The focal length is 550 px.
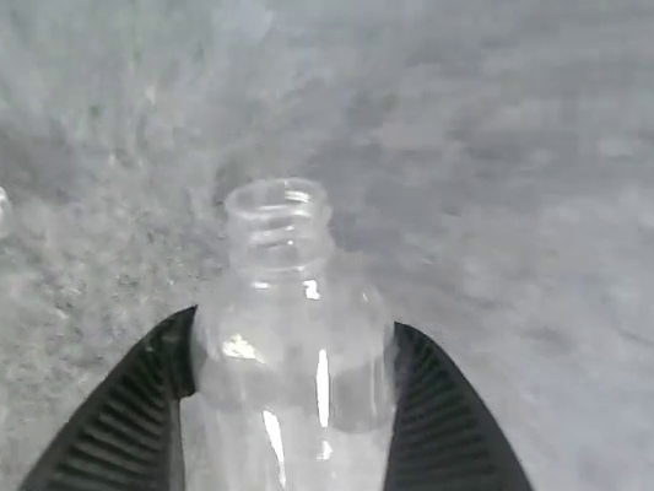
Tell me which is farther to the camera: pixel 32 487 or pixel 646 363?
pixel 646 363

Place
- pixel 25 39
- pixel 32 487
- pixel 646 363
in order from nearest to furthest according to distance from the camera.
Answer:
pixel 32 487 → pixel 25 39 → pixel 646 363

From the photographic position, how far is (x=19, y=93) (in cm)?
15.0

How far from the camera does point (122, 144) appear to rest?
0.156 meters

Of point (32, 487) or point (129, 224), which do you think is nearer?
point (32, 487)

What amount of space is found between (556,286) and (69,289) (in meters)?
0.146

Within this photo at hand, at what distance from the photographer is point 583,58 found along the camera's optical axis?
0.517 ft

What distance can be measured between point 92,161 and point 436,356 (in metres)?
0.108

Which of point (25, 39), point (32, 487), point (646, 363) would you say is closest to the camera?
point (32, 487)

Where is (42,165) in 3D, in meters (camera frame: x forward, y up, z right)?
(0.155, 0.023, -0.080)

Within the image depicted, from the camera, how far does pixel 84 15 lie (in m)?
0.146

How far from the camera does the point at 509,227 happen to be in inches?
6.42

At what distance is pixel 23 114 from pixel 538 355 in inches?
6.64

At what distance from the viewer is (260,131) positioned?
0.158 metres

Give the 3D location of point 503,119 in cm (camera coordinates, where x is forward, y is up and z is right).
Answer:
(15.9, 3.6, 5.0)

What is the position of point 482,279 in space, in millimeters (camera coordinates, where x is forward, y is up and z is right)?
(168, -10, 47)

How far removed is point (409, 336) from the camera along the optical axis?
126 millimetres

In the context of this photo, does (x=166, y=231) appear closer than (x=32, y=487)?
No

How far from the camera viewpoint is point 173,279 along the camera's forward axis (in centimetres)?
16.4

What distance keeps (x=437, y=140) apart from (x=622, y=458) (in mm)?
130

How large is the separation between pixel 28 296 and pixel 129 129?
5.9cm

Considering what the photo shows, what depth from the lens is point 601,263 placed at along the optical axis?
0.554 feet

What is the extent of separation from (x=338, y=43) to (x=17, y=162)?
9.6cm
